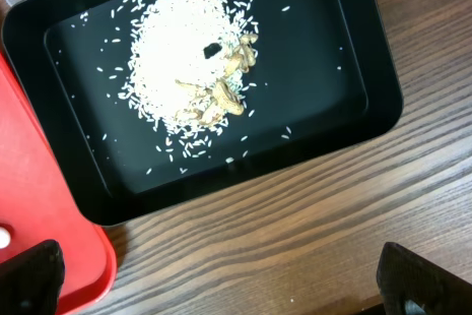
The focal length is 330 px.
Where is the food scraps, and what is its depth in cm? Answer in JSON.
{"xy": [188, 66], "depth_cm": 27.6}
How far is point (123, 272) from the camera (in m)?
0.322
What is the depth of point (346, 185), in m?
0.297
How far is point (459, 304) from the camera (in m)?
0.064
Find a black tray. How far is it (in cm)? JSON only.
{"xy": [355, 76], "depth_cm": 27.8}
